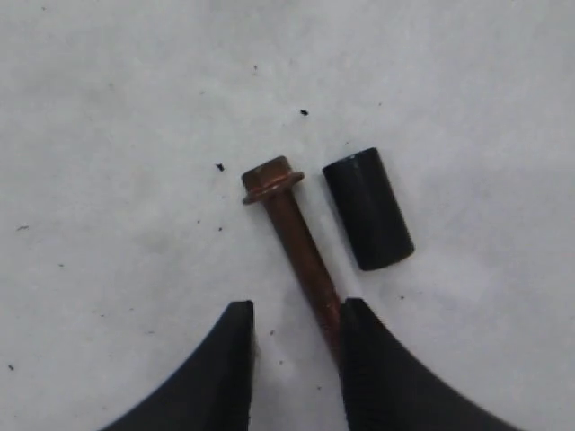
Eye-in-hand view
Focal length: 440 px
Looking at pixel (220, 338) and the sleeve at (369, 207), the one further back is the sleeve at (369, 207).
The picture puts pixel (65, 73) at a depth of 146 mm.
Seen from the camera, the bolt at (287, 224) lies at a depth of 130 mm.
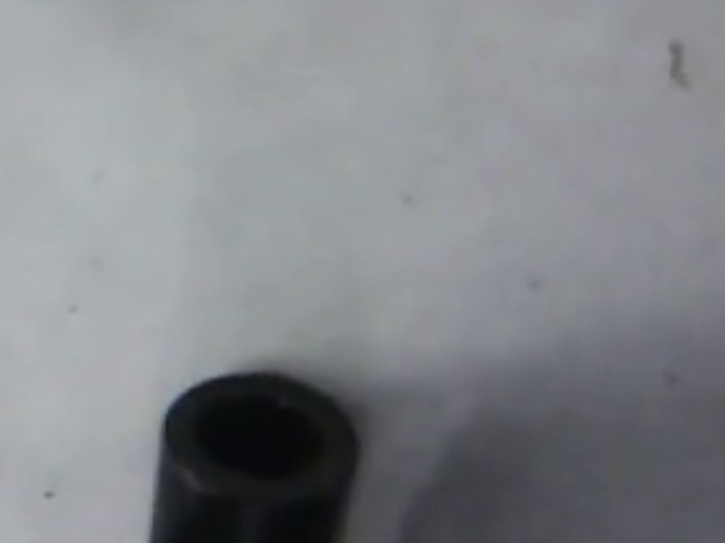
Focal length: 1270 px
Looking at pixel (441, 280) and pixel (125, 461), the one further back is pixel (125, 461).
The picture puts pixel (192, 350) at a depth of 121 mm.
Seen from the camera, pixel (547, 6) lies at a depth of 95 mm.
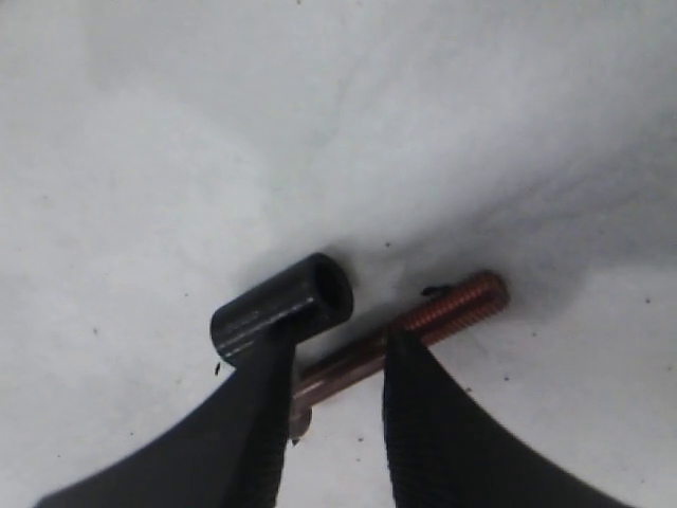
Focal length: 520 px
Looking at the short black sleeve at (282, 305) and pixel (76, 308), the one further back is pixel (76, 308).
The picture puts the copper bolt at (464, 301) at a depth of 117 mm.
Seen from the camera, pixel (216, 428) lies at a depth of 75 mm.
